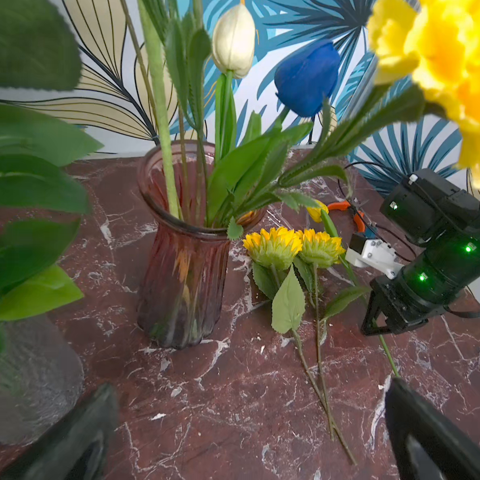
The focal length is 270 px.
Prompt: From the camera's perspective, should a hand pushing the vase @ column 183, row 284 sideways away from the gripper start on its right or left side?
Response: right

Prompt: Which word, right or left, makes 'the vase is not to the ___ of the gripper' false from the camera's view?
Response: left

